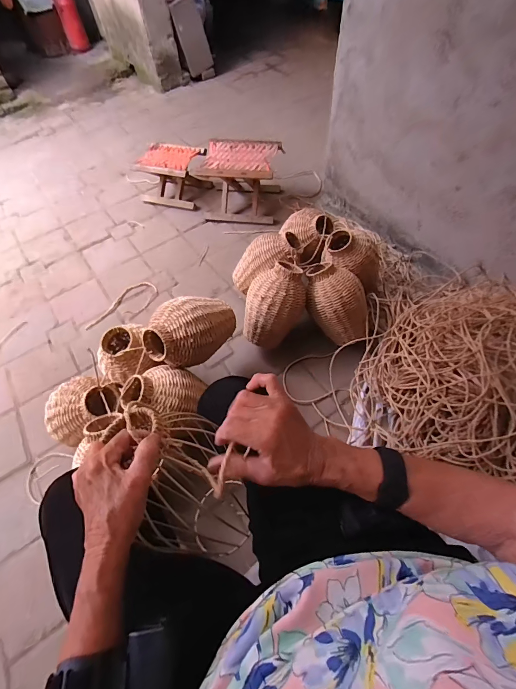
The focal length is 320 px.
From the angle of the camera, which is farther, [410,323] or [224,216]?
[224,216]

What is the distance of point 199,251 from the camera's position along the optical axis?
143.6 centimetres

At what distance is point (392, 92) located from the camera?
103.8cm

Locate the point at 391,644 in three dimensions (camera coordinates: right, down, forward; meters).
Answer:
(0.089, 0.201, 0.218)

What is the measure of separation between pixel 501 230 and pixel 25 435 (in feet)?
5.21

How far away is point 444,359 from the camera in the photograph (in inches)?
32.26

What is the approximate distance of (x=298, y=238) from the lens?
113.0 cm

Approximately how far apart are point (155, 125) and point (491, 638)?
8.360ft

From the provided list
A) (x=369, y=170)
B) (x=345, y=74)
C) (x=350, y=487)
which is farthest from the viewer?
(x=369, y=170)

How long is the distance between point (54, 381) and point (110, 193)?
114.1 cm

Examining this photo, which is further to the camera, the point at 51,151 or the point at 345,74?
the point at 51,151

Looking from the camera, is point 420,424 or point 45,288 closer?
point 420,424

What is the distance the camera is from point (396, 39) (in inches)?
37.14

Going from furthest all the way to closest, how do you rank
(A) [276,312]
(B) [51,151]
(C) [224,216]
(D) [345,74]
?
(B) [51,151] → (C) [224,216] → (D) [345,74] → (A) [276,312]

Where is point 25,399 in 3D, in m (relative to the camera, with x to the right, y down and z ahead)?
(-0.741, 0.176, 1.033)

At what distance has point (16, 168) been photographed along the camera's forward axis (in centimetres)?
191.4

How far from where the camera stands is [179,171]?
1.42 meters

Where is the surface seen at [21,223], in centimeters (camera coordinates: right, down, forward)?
(-116.4, -59.7, 159.8)

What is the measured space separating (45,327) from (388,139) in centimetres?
142.6

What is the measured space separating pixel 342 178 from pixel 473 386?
3.417 ft

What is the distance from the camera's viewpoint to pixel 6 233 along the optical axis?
1557 mm

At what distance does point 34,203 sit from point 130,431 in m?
1.87

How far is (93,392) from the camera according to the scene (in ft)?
2.53
